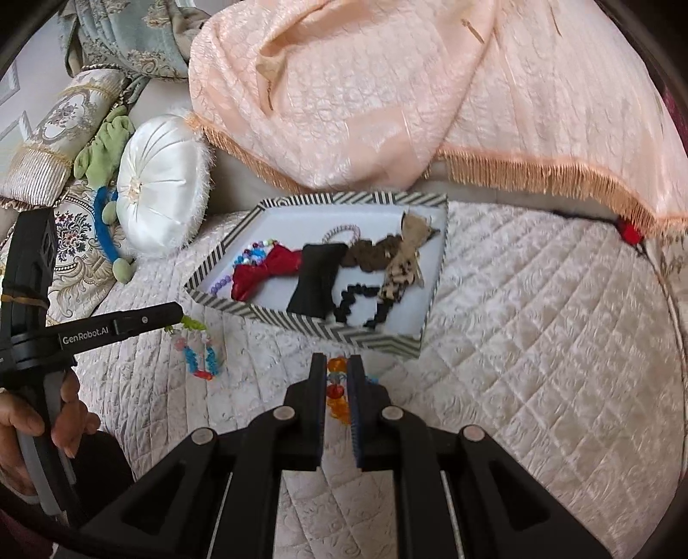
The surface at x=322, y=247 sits 30.0 centimetres from the camera.
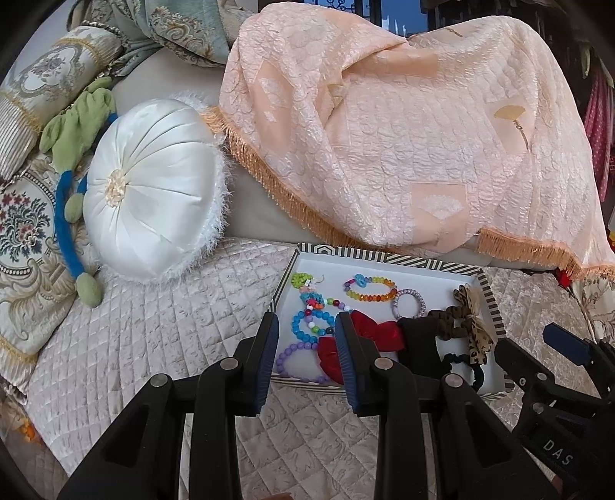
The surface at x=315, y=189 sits 36.5 centimetres from the camera.
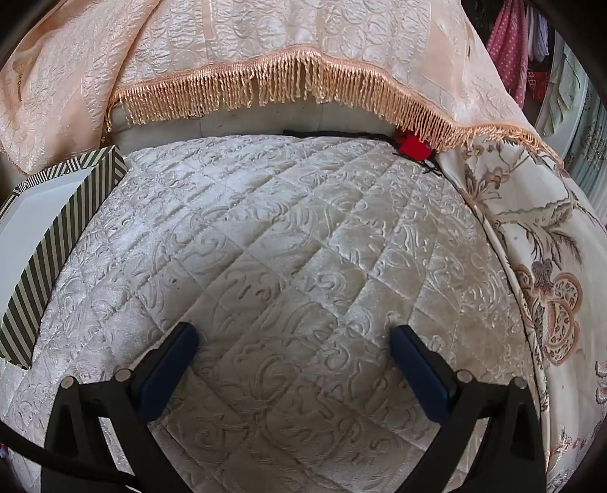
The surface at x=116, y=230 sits 15.2 centimetres from the camera.
